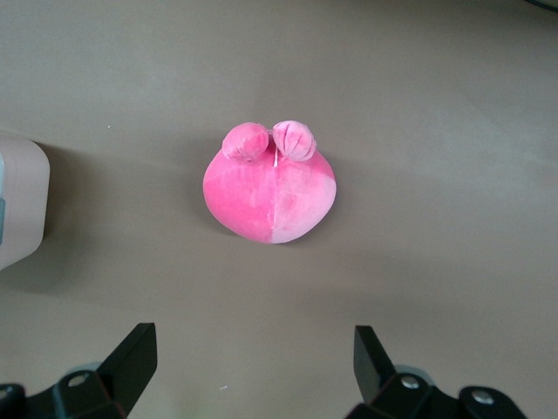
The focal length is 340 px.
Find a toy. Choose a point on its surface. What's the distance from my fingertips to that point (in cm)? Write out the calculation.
Where the fingertips would meet: at (259, 333), depth ≈ 16.4 cm
Toy: at (270, 187), depth ≈ 42.3 cm
Ahead = object depth - fingertip depth = 42.3 - 16.4 = 25.9 cm
Right of the fingertips ≈ -0.2 cm
Down from the fingertips ≈ -8.9 cm
Total distance = √(ahead² + right² + down²) = √(25.9² + (-0.2)² + (-8.9)²) = 27.4 cm
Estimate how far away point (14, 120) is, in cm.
53.4
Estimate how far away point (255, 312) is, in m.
0.59
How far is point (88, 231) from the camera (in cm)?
56.4
